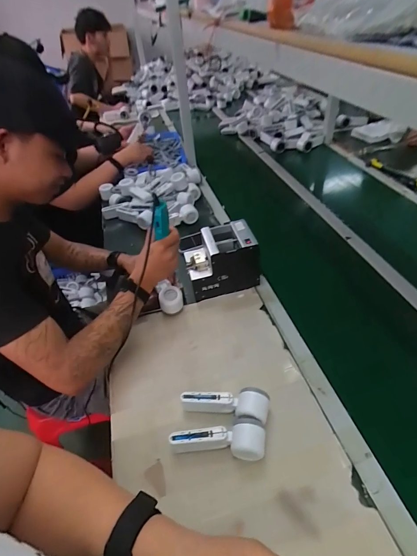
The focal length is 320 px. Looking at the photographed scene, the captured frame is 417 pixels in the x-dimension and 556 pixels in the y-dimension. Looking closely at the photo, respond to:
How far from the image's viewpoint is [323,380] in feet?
2.090

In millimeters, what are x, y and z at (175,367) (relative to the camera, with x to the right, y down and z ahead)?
(-75, 203, 708)

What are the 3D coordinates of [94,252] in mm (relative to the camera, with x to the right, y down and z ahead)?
(-327, -71, 918)

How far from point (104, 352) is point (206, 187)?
85.4 cm

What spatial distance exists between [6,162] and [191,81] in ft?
5.486

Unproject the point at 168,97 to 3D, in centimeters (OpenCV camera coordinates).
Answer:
(-24.3, -109.5, 197.9)

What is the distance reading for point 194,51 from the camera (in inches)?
72.29

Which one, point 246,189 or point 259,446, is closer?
point 259,446

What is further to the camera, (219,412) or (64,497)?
(219,412)

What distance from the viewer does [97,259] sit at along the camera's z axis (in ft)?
2.988

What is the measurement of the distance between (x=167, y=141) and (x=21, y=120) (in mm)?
1030

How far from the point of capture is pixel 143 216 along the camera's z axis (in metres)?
1.068

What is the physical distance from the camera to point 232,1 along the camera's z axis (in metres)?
0.789

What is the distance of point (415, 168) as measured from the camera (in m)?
1.299

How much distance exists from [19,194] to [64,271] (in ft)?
3.133

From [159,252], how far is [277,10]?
1.545 feet

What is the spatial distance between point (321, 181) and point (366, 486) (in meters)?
1.331

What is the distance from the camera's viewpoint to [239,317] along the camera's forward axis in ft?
2.582

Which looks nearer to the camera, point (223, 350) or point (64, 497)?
point (64, 497)

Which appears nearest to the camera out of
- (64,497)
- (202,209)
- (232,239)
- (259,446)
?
(64,497)

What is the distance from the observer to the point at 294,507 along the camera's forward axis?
19.43 inches

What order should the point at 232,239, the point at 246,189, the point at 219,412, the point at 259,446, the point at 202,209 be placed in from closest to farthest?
the point at 259,446
the point at 219,412
the point at 232,239
the point at 202,209
the point at 246,189

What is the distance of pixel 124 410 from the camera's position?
631 mm
